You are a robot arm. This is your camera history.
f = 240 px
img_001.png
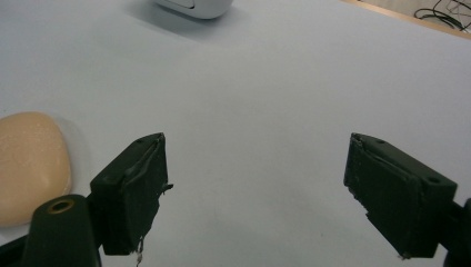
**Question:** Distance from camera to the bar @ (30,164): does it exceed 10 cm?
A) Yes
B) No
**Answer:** A

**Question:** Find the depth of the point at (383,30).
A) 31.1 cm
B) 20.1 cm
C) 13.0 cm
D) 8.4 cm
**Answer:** A

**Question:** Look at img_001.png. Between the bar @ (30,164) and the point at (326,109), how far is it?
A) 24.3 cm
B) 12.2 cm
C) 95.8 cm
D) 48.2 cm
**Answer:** A

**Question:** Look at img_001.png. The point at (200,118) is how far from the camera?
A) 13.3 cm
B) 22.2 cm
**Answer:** B

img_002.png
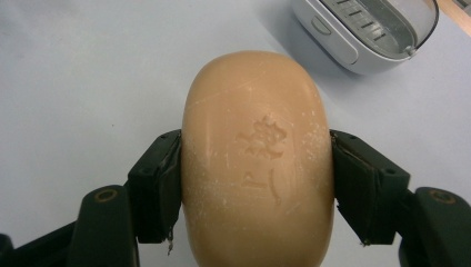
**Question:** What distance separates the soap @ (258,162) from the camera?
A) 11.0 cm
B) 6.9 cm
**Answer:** B

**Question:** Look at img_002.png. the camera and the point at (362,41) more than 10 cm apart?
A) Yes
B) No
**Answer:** A

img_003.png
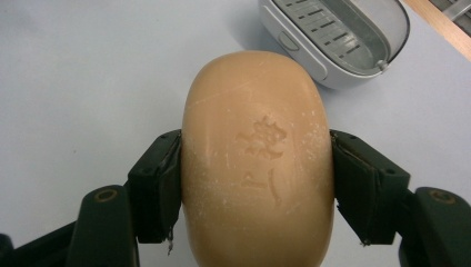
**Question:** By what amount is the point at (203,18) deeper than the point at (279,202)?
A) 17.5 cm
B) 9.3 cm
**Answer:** A

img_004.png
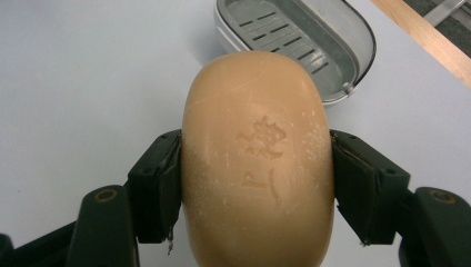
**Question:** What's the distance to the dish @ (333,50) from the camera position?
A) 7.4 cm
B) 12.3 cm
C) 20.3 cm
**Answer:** C

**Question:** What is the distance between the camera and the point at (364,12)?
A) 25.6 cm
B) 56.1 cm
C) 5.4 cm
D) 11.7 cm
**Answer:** A

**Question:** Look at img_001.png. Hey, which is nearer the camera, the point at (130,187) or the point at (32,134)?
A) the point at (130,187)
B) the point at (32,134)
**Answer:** A

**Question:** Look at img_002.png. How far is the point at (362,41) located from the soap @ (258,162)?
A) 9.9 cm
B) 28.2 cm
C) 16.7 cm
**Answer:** C

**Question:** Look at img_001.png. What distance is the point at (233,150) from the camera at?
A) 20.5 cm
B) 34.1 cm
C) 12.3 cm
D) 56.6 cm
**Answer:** A

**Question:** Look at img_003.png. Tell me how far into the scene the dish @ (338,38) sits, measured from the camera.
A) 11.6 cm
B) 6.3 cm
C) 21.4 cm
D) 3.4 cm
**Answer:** C

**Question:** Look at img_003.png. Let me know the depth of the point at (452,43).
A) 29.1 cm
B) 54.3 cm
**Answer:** A

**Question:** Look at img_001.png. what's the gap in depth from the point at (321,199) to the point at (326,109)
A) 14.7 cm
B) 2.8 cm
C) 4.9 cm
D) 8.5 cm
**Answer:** C

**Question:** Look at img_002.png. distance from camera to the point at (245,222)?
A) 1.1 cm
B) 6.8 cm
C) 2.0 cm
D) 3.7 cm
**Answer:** B

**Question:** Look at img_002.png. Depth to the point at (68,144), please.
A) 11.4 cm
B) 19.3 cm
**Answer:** B

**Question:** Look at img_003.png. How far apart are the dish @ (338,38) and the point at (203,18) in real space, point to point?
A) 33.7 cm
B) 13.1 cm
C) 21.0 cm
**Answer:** B

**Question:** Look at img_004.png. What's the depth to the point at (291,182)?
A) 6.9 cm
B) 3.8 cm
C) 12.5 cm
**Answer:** A

